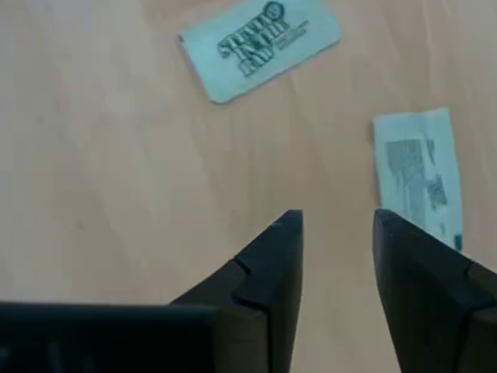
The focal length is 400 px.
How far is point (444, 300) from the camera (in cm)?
6.1
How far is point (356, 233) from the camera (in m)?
0.17
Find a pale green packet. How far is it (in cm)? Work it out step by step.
Location: (279, 27)
Opposite edges: (197, 71), (324, 4)
Size in pixels = sqrt((324 - 197)^2 + (71 - 4)^2) = 144 px
Real size: about 6.1 cm
Distance = focal length * real size / size in pixels = 400 * 6.1 / 144 = 16.9 cm
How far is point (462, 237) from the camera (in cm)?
17.0
